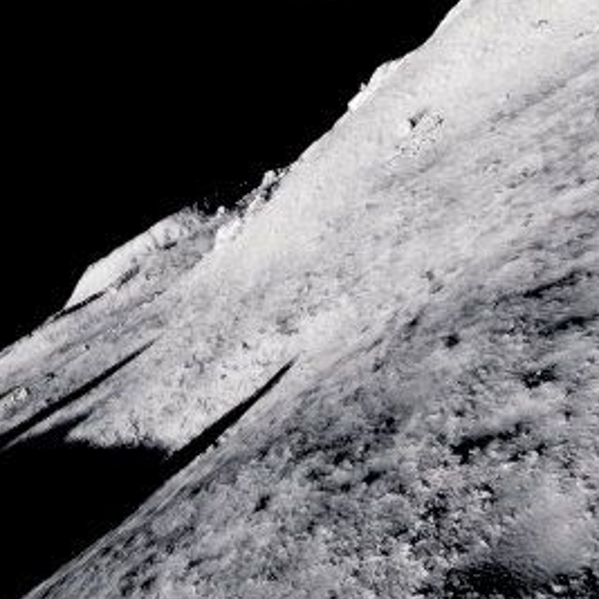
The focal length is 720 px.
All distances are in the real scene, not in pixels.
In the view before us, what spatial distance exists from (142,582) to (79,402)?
72.1 meters

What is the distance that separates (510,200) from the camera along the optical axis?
26.5m

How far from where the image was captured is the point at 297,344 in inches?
1628

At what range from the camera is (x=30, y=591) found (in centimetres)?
2668

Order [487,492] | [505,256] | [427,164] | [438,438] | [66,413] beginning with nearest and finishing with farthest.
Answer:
[487,492], [438,438], [505,256], [427,164], [66,413]

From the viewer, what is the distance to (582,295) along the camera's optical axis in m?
8.36

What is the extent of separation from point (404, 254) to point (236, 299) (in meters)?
34.4

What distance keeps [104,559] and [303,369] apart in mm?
19150

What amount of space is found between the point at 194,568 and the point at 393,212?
144ft

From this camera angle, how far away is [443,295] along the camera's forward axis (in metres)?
16.1

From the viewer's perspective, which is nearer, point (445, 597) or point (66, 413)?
point (445, 597)

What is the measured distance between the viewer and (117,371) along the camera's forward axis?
81.5 m

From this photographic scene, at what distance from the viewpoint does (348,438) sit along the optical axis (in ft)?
30.7

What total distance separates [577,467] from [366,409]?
17.6ft

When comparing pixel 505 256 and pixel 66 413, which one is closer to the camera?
pixel 505 256

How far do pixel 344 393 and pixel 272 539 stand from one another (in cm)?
530

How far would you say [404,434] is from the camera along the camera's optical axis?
26.5 ft

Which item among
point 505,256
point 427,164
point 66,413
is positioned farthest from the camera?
point 66,413

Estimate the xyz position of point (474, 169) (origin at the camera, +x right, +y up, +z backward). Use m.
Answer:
(10.77, 7.81, -42.57)

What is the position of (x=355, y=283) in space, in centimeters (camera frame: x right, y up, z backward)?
(352, 86, -4193)

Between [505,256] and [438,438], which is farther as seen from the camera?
[505,256]

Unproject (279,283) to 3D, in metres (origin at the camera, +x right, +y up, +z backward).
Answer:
(-1.25, 1.18, -59.51)

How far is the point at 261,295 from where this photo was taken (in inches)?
2402
